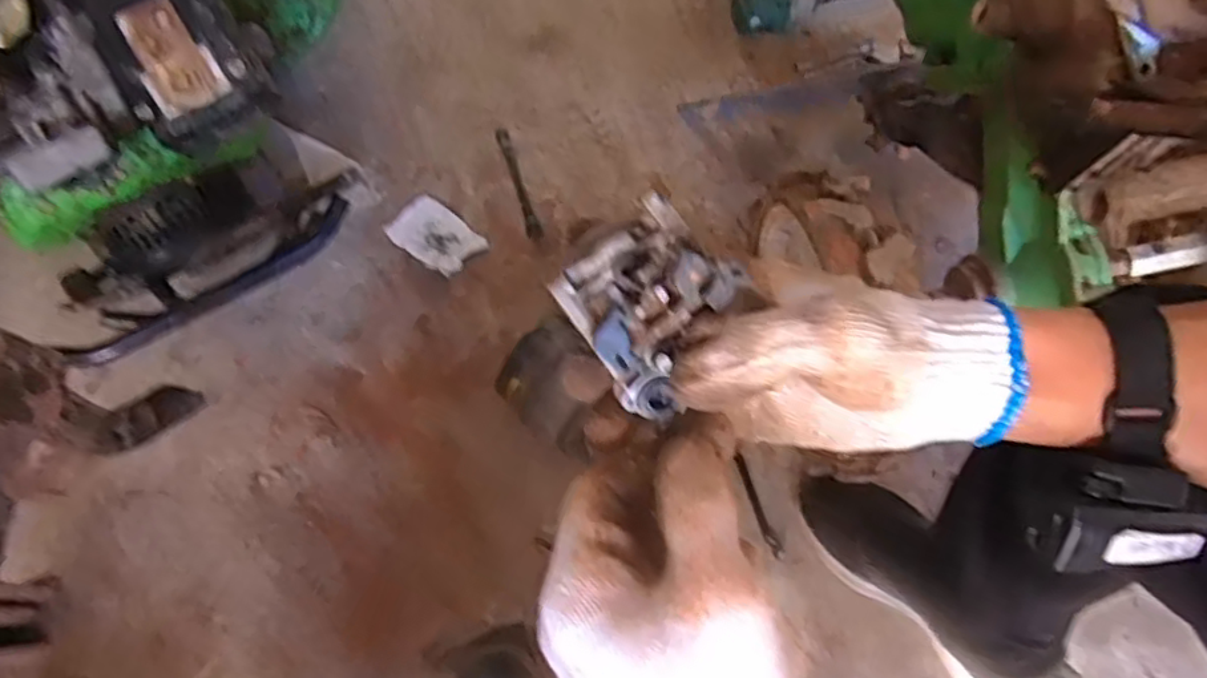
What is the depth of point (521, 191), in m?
1.068
